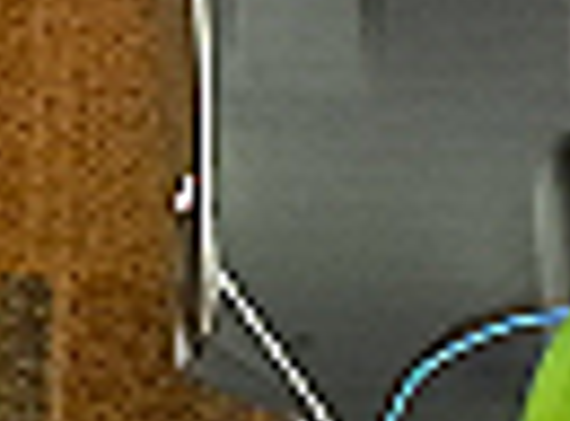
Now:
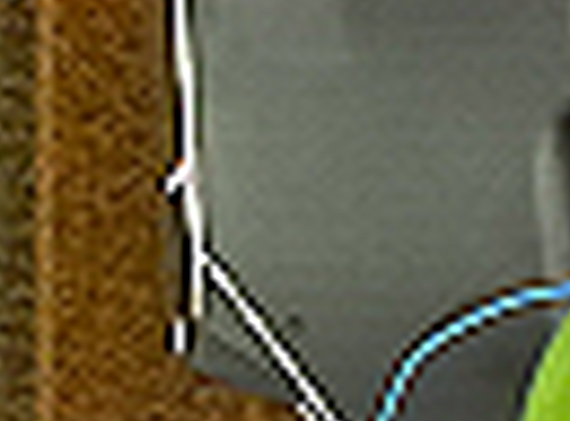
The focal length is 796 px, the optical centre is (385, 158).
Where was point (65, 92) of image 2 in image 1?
[78, 372]
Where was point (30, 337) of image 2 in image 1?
out of view
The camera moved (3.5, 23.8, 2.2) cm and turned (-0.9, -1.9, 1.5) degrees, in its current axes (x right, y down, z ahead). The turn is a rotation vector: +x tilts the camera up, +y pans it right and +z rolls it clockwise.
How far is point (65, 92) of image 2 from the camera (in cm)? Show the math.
Same point in image 1: (78, 372)
Lens distortion: small
With the camera's turn undone = (78, 372) rotated by (0.9, 1.9, -1.5) degrees = (115, 364)
Parallax in y = 364 − 92 = 272 px
Pixels from centre = 364 − 158 = 206 px
Depth = (focal length × move down − pixels from centre × move ahead) / parallax = (796 × 23.8 − 206 × 2.2) / 272 = (18944.8 − 453.2) / 272 = 18491.6 / 272 = 68.0 cm
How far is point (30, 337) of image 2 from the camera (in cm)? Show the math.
Same point in image 1: out of view, so can't triangulate
Depth by eye ≈ 67.7 cm
